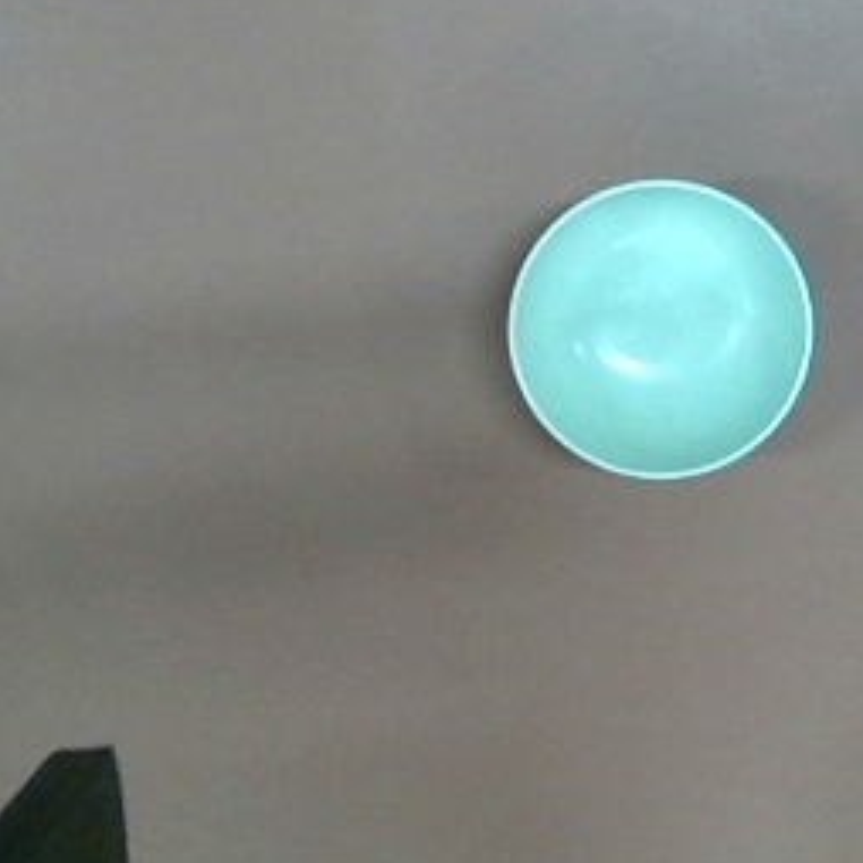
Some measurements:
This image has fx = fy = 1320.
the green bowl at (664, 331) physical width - 5.5 inches.
